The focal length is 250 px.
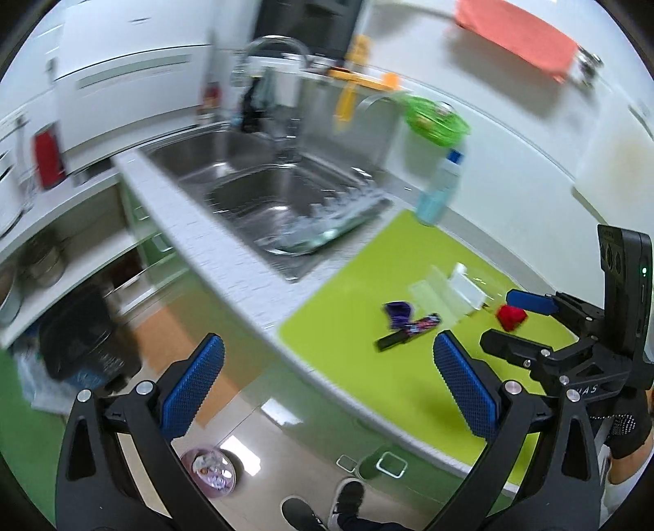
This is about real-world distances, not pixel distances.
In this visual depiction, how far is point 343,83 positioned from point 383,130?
0.216 metres

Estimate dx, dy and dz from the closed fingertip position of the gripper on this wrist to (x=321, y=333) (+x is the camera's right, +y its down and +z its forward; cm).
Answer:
(-0.6, 6.2, 21.2)

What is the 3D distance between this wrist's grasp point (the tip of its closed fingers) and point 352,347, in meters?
0.226

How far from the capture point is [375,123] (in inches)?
24.23

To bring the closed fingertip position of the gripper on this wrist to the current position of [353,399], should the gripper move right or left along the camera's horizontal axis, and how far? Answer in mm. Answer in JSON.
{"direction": "right", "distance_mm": 34}

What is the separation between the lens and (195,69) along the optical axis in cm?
56.8

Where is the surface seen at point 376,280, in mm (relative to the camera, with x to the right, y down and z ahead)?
(88, 29, 438)

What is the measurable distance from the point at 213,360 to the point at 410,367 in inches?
12.29

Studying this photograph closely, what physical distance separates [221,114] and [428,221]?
952mm

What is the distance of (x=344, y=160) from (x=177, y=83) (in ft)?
2.100

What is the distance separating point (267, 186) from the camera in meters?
0.684

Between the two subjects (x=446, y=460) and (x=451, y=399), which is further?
(x=451, y=399)

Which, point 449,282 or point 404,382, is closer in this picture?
point 404,382

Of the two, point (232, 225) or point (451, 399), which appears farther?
point (232, 225)

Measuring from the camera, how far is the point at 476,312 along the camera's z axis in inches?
17.32

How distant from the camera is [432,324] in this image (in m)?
0.370

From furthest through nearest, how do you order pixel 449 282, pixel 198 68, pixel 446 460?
1. pixel 198 68
2. pixel 449 282
3. pixel 446 460

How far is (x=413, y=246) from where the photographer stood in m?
0.534

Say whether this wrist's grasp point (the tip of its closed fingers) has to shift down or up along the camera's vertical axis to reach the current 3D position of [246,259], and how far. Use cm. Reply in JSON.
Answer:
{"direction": "up", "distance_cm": 4.3}

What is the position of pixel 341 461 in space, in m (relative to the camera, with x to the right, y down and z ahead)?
(0.055, 0.743, 0.731)

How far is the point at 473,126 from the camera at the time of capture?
18.19 inches

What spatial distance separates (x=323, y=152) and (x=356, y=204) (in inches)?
16.73

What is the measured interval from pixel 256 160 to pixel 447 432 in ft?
2.983

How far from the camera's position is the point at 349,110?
466 millimetres

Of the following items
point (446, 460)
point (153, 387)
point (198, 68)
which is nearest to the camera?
point (153, 387)

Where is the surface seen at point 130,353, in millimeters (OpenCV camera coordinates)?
(-844, 386, 785)

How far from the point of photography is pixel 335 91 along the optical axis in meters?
0.623
